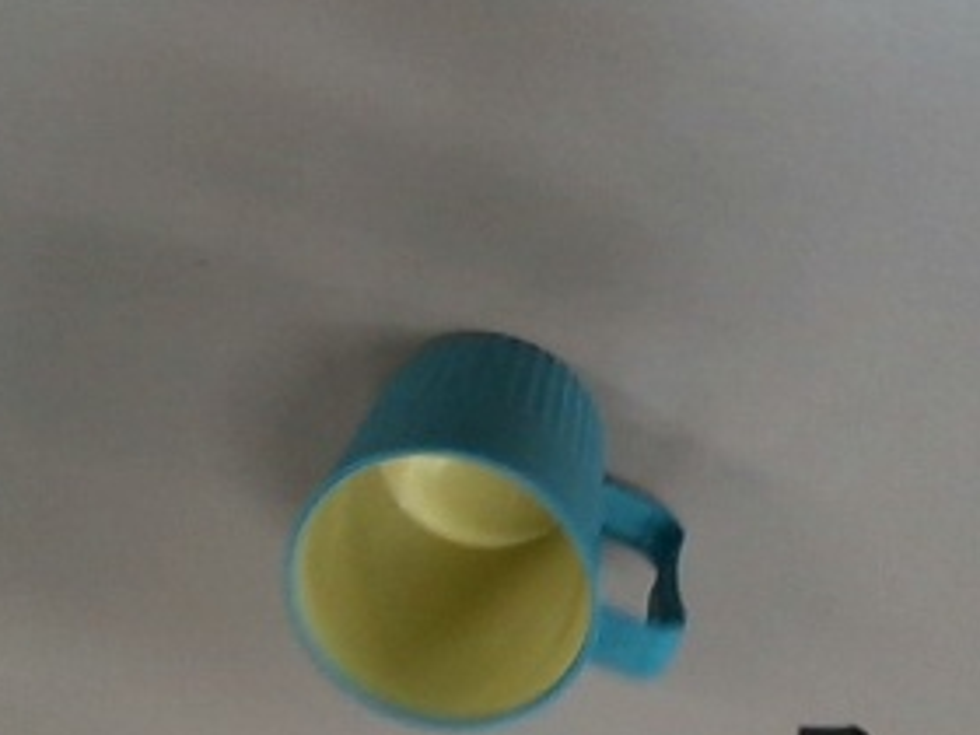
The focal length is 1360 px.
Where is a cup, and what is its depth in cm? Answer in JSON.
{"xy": [453, 575], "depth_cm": 42.3}
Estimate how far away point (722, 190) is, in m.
0.401
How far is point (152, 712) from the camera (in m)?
0.478
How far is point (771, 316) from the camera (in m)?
0.409
